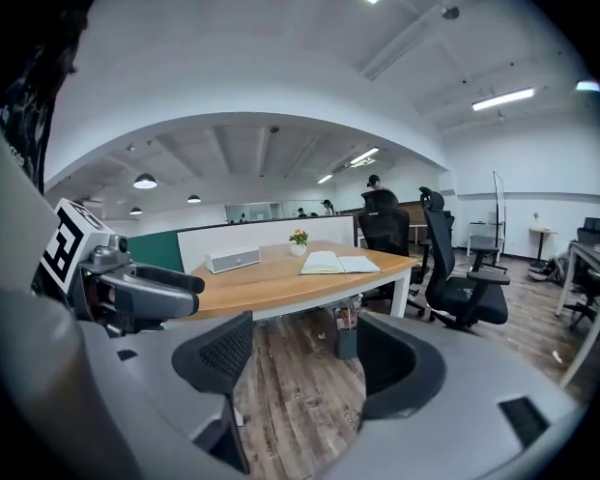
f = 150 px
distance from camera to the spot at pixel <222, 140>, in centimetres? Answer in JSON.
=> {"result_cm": 334}
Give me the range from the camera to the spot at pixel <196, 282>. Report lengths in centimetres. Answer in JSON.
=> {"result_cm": 18}
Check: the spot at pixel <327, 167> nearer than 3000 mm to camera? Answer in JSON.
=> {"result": false}
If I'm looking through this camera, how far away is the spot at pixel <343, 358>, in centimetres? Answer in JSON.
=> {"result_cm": 84}
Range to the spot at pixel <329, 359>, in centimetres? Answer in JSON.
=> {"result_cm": 85}
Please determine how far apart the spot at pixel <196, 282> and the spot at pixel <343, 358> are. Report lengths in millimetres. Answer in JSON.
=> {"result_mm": 1119}
